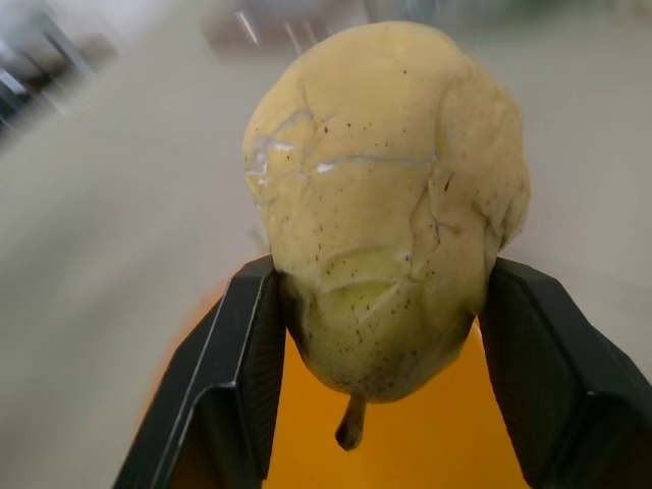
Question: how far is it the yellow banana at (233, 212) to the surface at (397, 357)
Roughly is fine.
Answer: There isn't a yellow banana in this view.

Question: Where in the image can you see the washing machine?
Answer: I can't spot any washing machine.

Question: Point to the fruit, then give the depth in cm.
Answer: (387, 204), 7 cm

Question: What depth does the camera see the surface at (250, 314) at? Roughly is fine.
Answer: 7 cm

